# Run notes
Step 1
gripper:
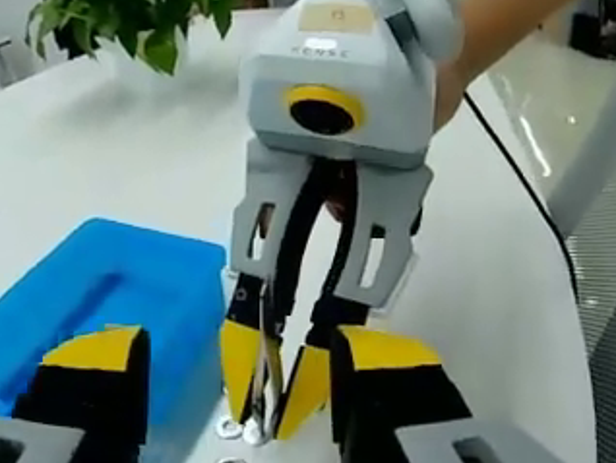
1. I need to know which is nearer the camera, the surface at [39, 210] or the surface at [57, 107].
the surface at [39, 210]
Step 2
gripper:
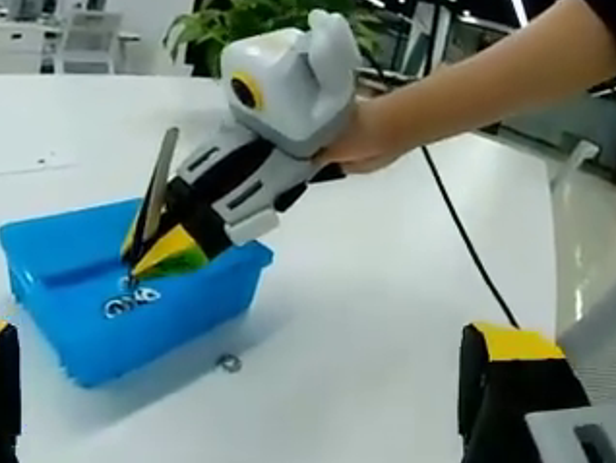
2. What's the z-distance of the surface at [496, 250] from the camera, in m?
0.561 m
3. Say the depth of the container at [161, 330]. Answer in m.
0.234 m
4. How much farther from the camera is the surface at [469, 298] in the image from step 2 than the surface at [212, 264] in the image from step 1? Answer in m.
0.171 m
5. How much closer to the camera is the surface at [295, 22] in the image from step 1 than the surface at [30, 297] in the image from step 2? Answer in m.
0.072 m
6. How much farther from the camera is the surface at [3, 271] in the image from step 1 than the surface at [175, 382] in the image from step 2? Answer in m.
0.064 m
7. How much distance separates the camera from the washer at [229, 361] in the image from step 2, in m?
0.267 m
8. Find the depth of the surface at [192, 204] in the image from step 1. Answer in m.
0.400 m
